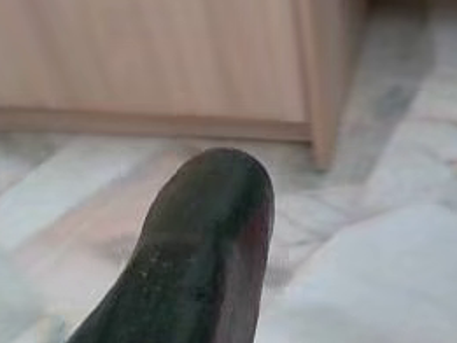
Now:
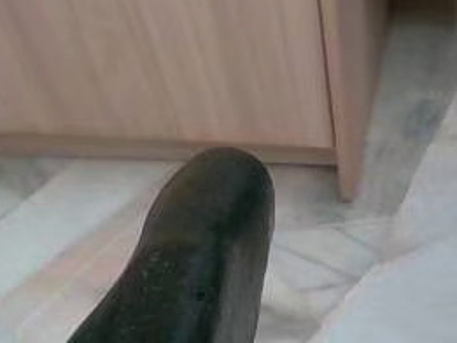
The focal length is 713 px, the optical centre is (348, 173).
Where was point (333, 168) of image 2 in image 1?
[309, 143]
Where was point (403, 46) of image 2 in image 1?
[379, 39]
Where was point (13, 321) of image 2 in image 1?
[22, 270]
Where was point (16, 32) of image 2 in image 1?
[31, 16]
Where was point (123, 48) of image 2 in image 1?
[124, 30]
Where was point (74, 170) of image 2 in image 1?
[78, 144]
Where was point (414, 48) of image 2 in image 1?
[389, 41]
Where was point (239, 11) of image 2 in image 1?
out of view
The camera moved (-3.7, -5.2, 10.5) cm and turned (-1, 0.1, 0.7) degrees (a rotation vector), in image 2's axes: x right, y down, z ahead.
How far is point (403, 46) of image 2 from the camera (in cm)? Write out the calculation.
Match in image 1: (379, 39)
Lens distortion: small
Without the rotation = (379, 39) rotated by (1, -0.1, -0.7) degrees = (376, 26)
Disparity in x = 376 - 403 = -27 px
Pixels from centre = 376 - 348 = 28 px
Depth = (focal length * move right - pixels from centre * move ahead) / disparity = (713 * (-3.7) - 28 * 10.5) / (-27) = (-2638.1 - 294) / (-27) = -2932.1 / (-27) = 108.6 cm
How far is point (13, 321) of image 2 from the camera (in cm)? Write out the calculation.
Match in image 1: (22, 270)
Lens distortion: small
Without the rotation = (22, 270) rotated by (1, -0.1, -0.7) degrees = (22, 261)
Disparity in y = 261 - 321 = -60 px
Pixels from centre = 261 - 173 = 88 px
Depth = (focal length * move down - pixels from centre * move ahead) / disparity = (713 * (-5.2) - 88 * 10.5) / (-60) = (-3707.6 - 924) / (-60) = -4631.6 / (-60) = 77.2 cm
